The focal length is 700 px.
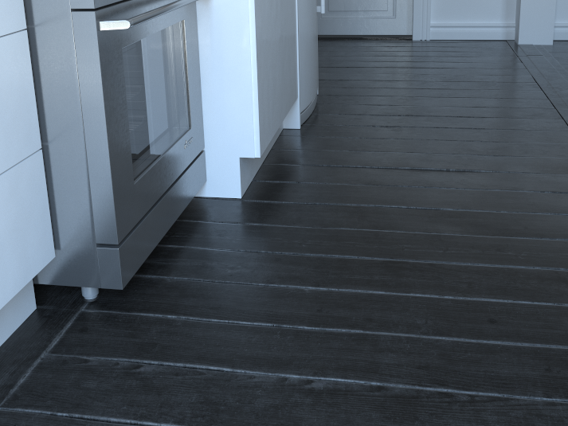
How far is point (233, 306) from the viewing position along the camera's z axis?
171 centimetres

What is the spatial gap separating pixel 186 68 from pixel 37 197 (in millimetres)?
671

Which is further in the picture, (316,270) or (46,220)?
(316,270)

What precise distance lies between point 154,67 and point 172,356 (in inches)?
28.5

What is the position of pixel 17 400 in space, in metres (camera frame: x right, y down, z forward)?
(-0.51, 0.36, 1.42)

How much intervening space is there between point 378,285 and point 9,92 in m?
0.97

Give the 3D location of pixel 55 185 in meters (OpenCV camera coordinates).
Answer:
(-0.52, -0.06, 1.59)

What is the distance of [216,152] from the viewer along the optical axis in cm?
226

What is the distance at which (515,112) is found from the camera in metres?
3.14

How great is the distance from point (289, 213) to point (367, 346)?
730 millimetres

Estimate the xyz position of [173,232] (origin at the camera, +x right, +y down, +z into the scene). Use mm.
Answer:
(-325, 56, 2087)

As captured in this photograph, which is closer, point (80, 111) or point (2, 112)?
point (2, 112)

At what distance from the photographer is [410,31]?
16.3 ft

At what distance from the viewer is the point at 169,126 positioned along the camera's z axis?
6.30 ft

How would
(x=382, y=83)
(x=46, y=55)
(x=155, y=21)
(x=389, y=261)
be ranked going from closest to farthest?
(x=46, y=55) < (x=155, y=21) < (x=389, y=261) < (x=382, y=83)

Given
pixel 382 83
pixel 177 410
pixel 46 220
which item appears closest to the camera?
pixel 177 410

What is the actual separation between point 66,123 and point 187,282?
53cm

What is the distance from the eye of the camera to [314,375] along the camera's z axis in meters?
1.46

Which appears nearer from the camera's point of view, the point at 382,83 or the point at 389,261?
the point at 389,261

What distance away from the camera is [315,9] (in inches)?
125

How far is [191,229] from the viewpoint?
2.10 m

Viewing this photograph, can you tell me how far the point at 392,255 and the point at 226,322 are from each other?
0.52 meters

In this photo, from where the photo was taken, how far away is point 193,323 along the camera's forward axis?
1.65 metres
